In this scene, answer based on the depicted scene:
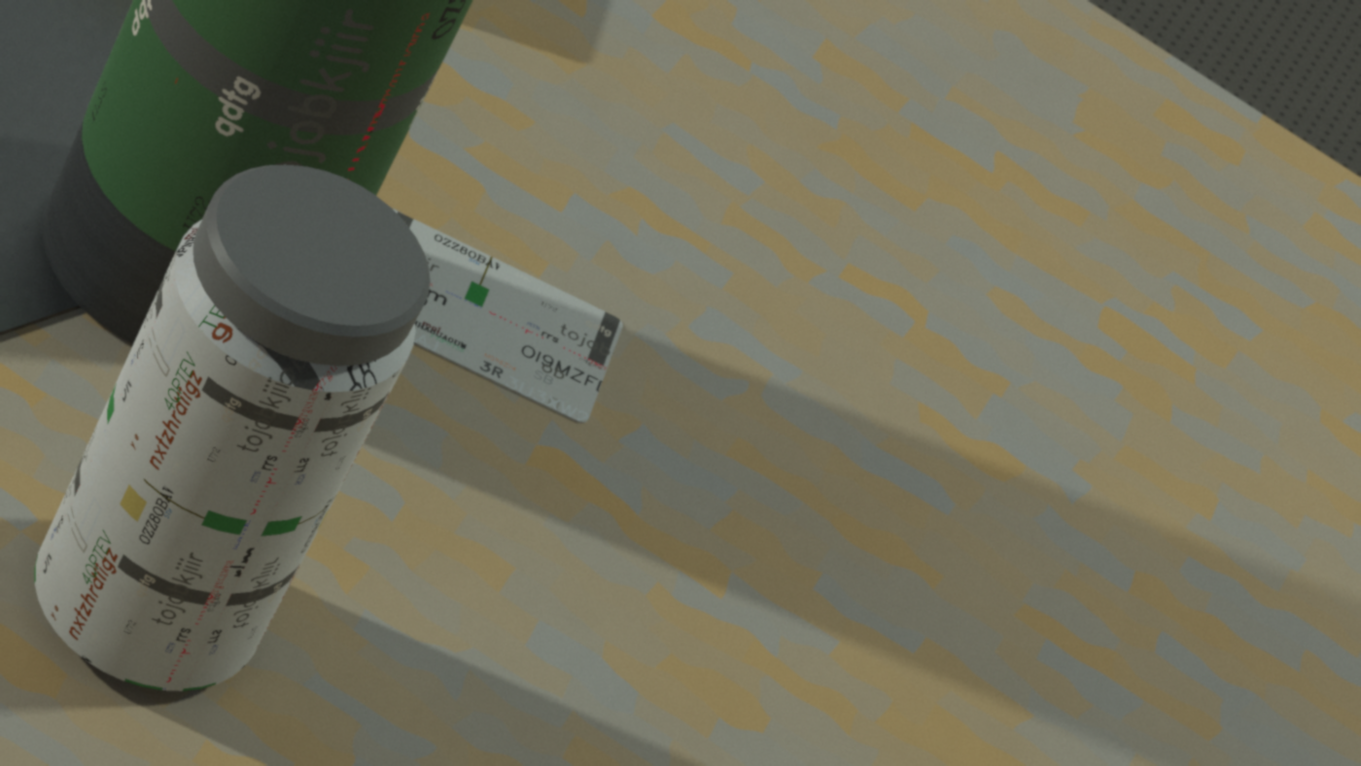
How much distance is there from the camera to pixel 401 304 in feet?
3.528

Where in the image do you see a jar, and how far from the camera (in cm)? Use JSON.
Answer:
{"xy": [231, 427], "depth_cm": 108.0}

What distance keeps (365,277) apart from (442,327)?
228 millimetres

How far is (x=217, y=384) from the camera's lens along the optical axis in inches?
42.25

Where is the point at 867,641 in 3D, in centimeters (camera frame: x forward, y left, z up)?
(128.5, -5.7, -7.9)

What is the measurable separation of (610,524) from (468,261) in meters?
0.109

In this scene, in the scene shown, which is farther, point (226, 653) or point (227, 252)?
point (226, 653)

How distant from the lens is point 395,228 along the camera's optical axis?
1.095 m

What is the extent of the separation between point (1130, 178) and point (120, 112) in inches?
17.38

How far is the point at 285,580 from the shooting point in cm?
113.9

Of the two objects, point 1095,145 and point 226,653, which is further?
point 1095,145

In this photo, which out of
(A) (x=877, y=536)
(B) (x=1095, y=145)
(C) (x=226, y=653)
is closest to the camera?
(C) (x=226, y=653)

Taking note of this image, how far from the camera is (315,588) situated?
120.6 centimetres

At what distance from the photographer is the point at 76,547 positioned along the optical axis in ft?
3.712

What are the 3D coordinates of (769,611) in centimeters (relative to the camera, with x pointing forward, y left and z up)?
(127.7, -2.7, -7.0)

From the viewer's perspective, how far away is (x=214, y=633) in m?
1.135

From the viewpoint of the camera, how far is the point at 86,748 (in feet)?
3.711

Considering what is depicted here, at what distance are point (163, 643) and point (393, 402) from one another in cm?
16.2
